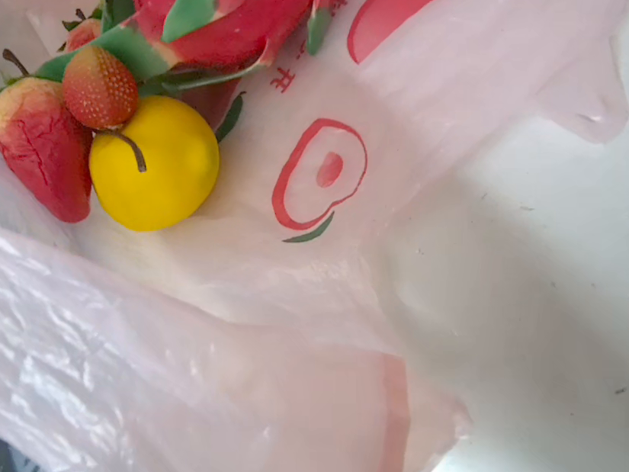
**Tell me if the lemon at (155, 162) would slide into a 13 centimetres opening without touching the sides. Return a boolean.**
True

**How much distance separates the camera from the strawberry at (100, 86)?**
About 24.2 centimetres.

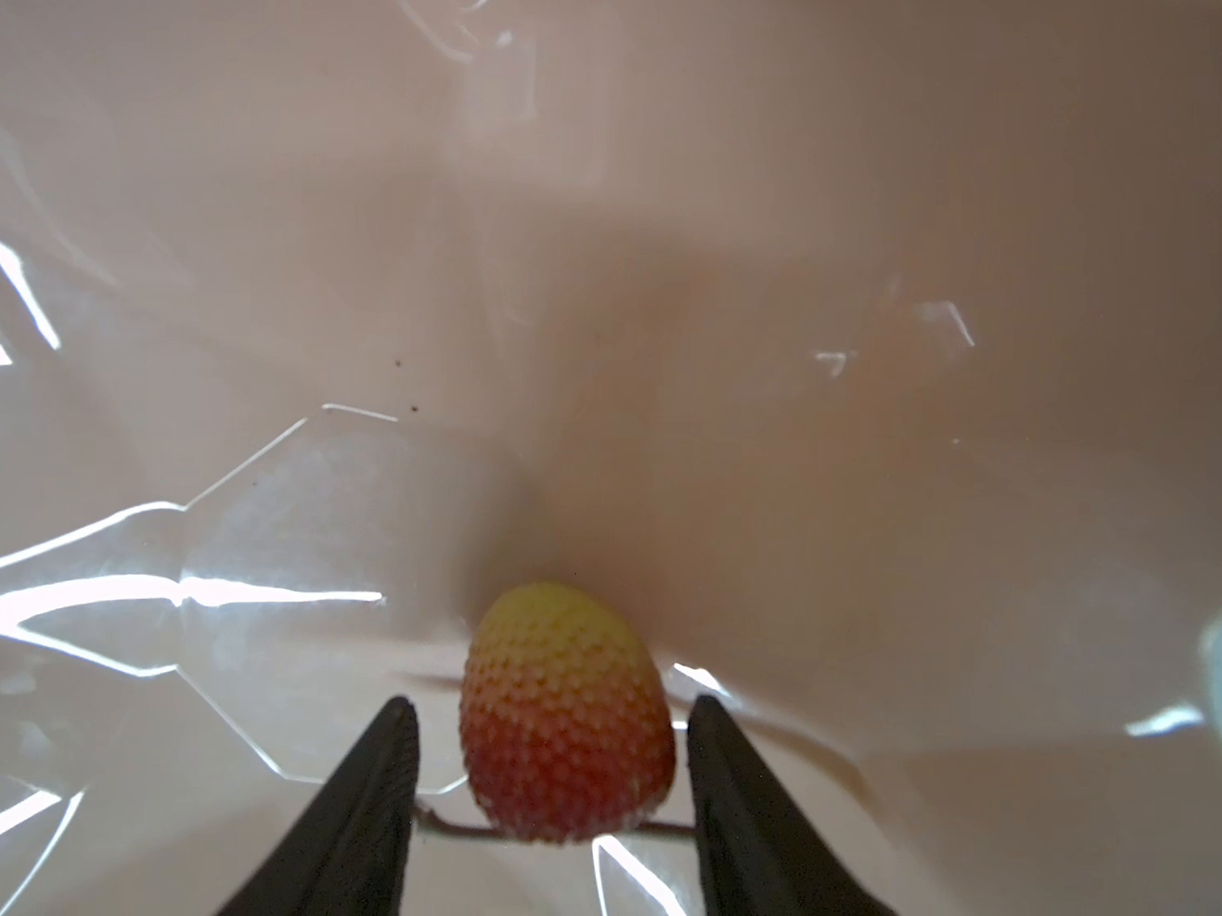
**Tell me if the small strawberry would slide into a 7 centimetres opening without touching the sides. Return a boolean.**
True

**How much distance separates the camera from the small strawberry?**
About 8.9 centimetres.

